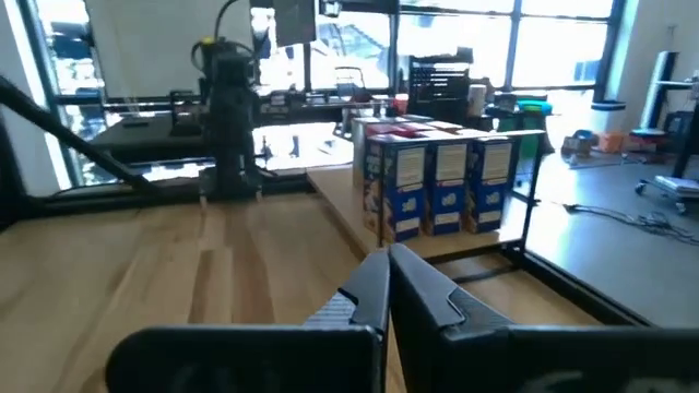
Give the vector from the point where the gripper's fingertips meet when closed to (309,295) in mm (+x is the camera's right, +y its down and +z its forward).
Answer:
(-65, 96, 301)

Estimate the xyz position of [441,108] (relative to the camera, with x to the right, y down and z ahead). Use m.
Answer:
(0.603, -0.619, 2.497)

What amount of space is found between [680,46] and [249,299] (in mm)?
5434

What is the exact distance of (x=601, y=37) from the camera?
424.2 centimetres

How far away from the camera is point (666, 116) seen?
4.218 m

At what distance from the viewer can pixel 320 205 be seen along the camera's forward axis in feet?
2.243

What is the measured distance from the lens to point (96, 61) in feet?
9.012

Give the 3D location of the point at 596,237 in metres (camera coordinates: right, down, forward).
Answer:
(1.622, 0.277, 2.369)

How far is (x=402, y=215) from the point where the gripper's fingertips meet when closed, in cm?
31.9

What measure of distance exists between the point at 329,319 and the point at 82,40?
12.771ft

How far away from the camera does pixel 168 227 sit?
0.590m

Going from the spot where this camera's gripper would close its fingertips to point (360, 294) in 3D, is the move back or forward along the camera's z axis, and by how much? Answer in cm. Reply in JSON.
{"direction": "back", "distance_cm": 3.8}

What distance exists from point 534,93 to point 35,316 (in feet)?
15.804

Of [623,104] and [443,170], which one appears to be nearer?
[443,170]

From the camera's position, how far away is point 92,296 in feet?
1.331

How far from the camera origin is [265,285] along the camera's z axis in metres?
0.430

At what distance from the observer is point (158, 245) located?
1.739ft

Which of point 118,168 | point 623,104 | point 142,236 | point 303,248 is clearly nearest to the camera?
point 303,248

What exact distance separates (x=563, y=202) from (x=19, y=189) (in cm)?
333.1

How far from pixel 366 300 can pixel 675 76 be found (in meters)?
5.499

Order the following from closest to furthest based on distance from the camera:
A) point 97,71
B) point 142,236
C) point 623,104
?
point 142,236, point 97,71, point 623,104

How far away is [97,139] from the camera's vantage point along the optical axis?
98.0 centimetres

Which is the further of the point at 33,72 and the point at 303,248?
the point at 33,72

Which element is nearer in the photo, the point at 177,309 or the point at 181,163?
the point at 177,309

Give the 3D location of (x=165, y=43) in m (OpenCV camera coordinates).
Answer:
(-1.527, -1.227, 2.809)

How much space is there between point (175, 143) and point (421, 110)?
179.8cm

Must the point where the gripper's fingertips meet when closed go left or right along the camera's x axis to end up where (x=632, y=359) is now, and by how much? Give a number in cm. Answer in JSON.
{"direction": "right", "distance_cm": 1.7}
